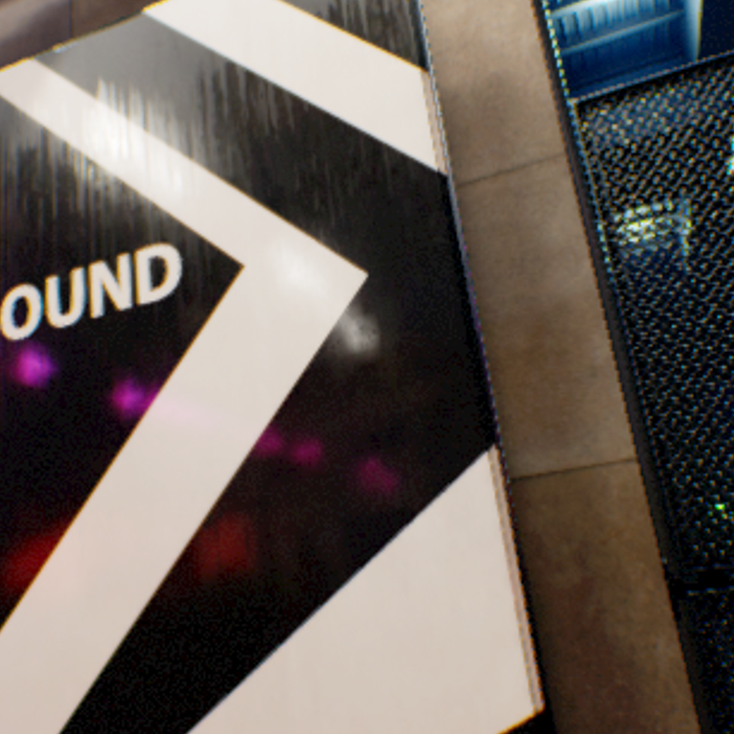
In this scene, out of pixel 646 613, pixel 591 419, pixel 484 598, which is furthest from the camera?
pixel 591 419

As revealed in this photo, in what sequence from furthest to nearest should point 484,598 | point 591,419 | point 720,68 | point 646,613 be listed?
1. point 720,68
2. point 591,419
3. point 646,613
4. point 484,598

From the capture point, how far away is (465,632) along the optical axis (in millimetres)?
2687

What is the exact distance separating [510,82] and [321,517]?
97.3 inches

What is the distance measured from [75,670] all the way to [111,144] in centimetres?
240

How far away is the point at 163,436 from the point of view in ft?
10.8

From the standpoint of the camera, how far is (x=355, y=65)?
329 cm

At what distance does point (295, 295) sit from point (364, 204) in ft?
1.55

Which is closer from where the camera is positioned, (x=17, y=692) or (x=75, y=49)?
(x=17, y=692)

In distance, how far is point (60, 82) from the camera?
393 centimetres

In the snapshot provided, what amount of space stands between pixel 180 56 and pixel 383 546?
2511 millimetres

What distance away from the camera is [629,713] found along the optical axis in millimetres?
3228

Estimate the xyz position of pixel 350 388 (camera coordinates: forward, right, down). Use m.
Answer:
(3.01, -0.06, 0.08)

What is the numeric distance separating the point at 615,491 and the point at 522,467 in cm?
42

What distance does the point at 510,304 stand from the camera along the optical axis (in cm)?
373

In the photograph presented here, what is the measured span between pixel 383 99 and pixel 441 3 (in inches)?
53.9

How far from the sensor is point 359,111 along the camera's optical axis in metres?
3.23

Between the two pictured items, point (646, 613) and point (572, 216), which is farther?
point (572, 216)

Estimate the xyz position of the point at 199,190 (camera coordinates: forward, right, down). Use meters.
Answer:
(3.47, -0.76, -0.81)

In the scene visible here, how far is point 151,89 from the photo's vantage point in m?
3.69

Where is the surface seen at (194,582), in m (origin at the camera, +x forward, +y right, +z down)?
(3.11, -0.69, 0.86)

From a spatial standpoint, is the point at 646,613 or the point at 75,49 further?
the point at 75,49

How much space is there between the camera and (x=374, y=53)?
3.26 meters
